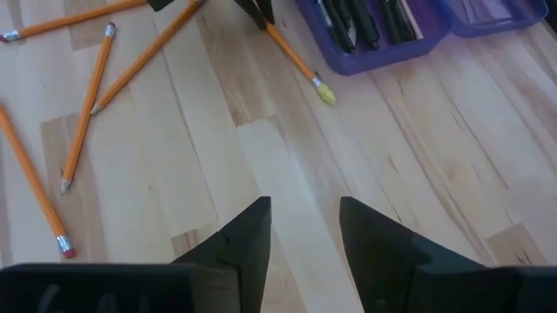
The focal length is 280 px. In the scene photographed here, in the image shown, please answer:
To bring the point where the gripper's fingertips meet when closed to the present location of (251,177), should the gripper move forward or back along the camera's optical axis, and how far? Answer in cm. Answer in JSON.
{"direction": "forward", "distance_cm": 15.6}

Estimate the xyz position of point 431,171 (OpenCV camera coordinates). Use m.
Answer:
(0.148, 0.013, 0.277)

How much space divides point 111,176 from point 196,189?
0.258 feet

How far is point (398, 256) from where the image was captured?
0.214 ft

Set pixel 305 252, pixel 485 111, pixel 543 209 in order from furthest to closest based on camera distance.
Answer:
1. pixel 485 111
2. pixel 543 209
3. pixel 305 252

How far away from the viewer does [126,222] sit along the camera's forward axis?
0.807 feet

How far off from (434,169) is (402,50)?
0.411 ft

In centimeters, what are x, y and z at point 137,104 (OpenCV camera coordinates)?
(-14.4, -5.4, 28.2)

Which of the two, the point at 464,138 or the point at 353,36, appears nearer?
the point at 464,138

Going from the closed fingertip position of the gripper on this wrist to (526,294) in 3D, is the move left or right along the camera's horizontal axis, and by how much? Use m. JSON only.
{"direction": "right", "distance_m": 0.021}

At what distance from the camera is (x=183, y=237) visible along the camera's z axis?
0.245m

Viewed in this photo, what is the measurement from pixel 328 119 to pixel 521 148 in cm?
20.3

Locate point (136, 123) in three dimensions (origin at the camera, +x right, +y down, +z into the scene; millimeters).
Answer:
(-142, -34, 276)

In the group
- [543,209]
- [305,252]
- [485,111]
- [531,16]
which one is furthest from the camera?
[531,16]

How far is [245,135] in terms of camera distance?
0.914 feet

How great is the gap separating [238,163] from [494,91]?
0.291 metres

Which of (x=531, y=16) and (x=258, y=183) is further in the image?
(x=531, y=16)

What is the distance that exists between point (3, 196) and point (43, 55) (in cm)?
15.0

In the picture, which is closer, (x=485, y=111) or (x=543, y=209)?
(x=543, y=209)

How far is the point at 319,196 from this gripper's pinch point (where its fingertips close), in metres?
0.157

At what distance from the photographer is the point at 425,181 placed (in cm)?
27.3

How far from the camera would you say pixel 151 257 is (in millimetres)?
238

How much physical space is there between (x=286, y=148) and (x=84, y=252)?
0.197 meters

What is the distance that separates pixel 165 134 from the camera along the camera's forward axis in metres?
0.274

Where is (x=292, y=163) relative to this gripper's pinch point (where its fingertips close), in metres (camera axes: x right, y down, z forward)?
(0.001, -0.014, 0.163)

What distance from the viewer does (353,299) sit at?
0.236 m

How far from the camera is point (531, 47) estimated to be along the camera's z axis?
1.090 feet
